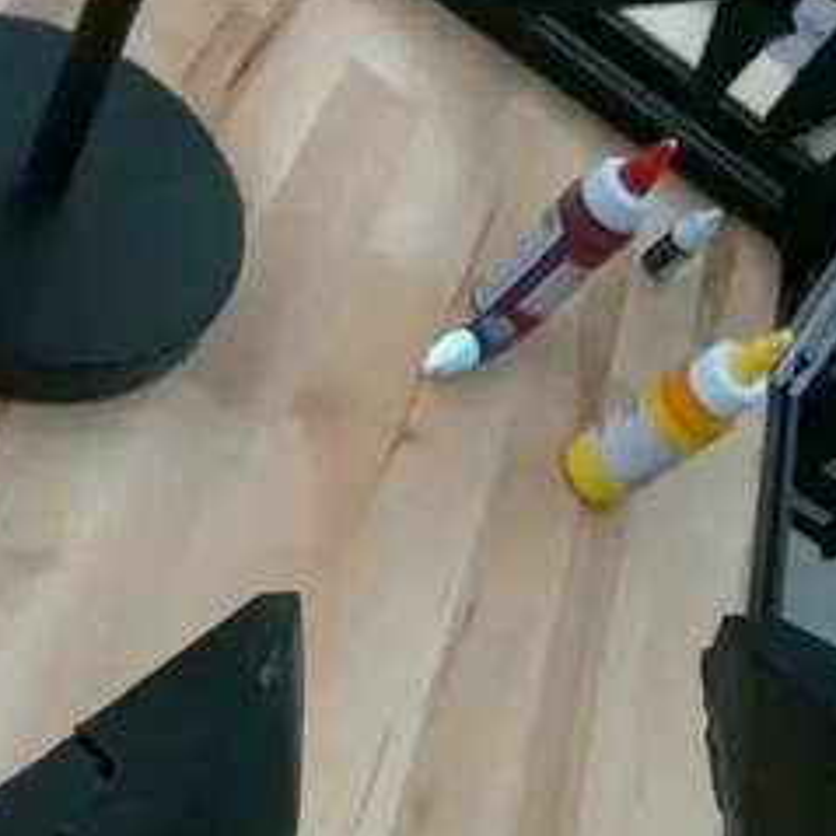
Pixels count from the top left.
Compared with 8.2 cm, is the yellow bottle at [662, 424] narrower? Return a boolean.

true

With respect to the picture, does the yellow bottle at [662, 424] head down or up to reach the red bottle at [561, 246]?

up

